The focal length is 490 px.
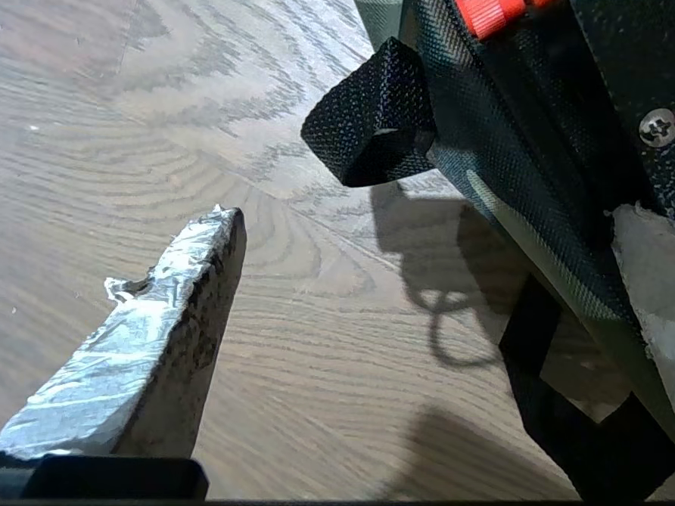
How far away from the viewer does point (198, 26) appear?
26.8 cm

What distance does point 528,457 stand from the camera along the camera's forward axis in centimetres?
29.0

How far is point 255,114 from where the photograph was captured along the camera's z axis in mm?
274

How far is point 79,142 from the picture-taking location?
315mm

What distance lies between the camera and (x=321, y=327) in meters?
0.31

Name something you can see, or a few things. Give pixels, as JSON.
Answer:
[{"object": "red latch", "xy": [505, 1]}]

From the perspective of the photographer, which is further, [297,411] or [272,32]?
[297,411]

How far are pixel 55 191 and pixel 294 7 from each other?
198 mm

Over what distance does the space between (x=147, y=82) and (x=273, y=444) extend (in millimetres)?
248

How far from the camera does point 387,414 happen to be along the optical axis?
312 mm

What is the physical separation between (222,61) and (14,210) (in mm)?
187

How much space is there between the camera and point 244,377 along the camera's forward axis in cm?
33.7

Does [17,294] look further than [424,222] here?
Yes

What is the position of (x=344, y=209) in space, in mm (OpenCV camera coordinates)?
(5, -24, 276)

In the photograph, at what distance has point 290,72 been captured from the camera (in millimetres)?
260

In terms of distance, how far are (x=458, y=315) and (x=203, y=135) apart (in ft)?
0.59

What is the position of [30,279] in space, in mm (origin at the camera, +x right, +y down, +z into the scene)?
(-213, 19, 365)
